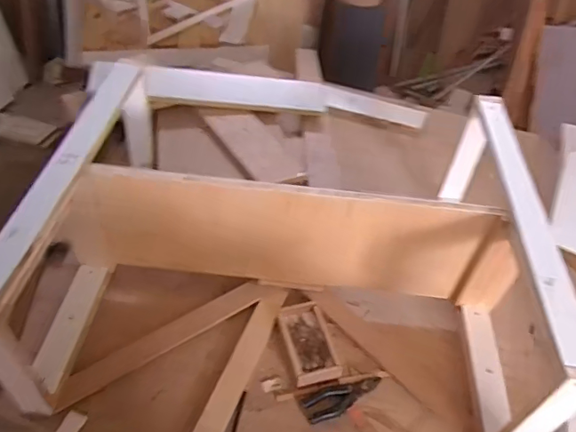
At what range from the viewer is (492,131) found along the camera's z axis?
0.905m

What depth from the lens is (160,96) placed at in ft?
3.987

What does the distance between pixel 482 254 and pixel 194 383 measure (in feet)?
1.771

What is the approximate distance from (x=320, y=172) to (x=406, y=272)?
37.7cm

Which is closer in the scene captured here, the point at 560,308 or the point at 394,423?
the point at 560,308

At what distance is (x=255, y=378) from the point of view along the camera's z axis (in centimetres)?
84.6

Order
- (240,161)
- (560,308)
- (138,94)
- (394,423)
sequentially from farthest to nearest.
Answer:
(240,161)
(138,94)
(394,423)
(560,308)

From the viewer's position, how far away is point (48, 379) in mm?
752

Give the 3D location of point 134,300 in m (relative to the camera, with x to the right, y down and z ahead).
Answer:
(-0.281, 0.156, 0.905)

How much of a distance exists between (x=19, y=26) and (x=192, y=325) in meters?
2.064

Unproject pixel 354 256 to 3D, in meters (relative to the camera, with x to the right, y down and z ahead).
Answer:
(0.118, 0.073, 0.884)

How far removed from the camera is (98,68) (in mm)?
1177

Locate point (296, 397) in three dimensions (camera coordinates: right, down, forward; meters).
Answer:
(0.014, 0.307, 0.831)

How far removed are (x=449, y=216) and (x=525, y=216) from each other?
11.1cm

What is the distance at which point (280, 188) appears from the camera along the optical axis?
2.623 ft

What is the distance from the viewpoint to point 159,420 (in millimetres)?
807

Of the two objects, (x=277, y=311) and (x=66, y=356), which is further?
(x=277, y=311)

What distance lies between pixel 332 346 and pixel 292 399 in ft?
0.386

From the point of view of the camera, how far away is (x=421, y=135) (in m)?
1.390

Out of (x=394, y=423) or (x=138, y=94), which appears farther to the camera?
(x=138, y=94)

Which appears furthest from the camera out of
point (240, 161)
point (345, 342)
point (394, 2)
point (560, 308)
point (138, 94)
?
point (394, 2)

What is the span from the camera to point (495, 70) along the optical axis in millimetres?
2511

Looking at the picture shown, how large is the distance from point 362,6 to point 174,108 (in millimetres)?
1497
